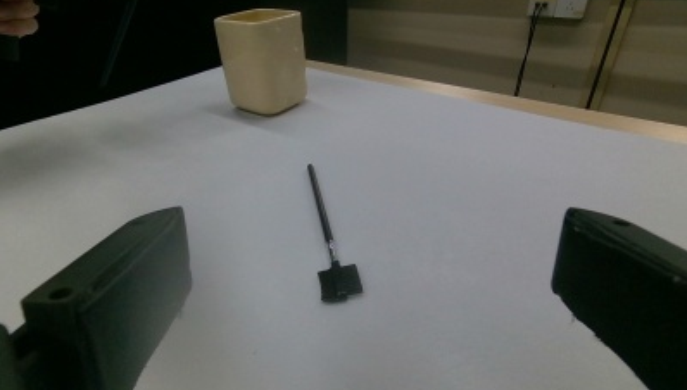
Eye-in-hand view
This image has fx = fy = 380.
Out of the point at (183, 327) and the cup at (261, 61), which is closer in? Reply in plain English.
Looking at the point at (183, 327) and the cup at (261, 61), what sits nearer the lens is the point at (183, 327).
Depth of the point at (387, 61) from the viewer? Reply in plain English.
In camera coordinates, the point at (387, 61) has a depth of 172.1 cm.
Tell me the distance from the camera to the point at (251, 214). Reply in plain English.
The estimated depth of the point at (251, 214) from the camera is 29.8 cm.
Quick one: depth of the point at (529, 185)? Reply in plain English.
The distance between the lens and the point at (529, 185) is 31.2 cm.
